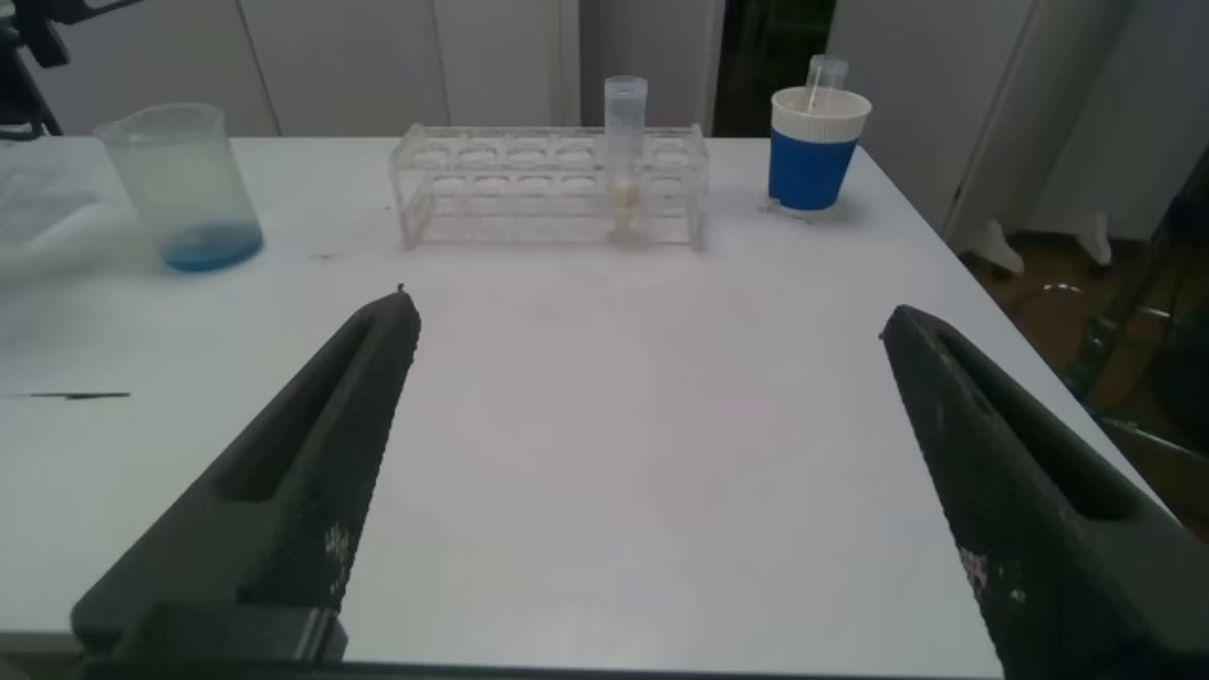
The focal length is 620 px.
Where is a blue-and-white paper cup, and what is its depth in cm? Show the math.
Pixel: (817, 138)
Endpoints: (770, 147), (853, 152)
Size in pixels = √((853 − 770)² + (152 − 147)²) = 83 px
True size ≈ 6.5 cm
Distance from the camera = focal length × true size / size in pixels = 620 × 6.5 / 83 = 48.6 cm
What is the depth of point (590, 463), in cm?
31.6
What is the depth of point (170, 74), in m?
1.283
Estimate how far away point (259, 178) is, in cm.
59.8
